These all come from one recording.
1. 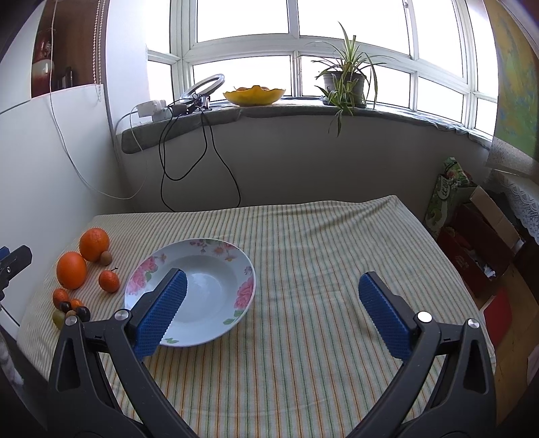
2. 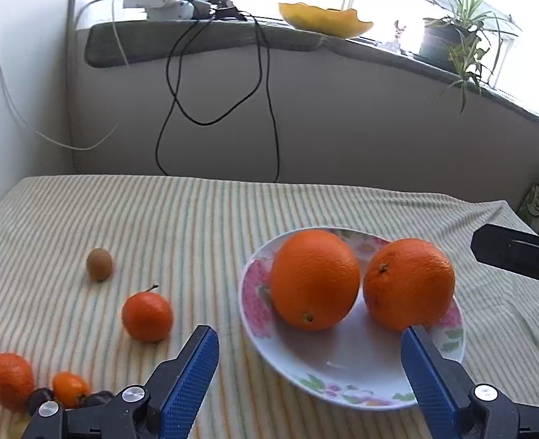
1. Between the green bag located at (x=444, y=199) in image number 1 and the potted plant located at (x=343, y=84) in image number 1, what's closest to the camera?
the potted plant
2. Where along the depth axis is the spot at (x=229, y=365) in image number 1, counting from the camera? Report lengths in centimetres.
16.7 cm
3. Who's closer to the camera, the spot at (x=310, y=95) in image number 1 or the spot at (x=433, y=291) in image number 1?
the spot at (x=433, y=291) in image number 1
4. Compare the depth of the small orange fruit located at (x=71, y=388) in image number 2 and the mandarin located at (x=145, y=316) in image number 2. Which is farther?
the mandarin
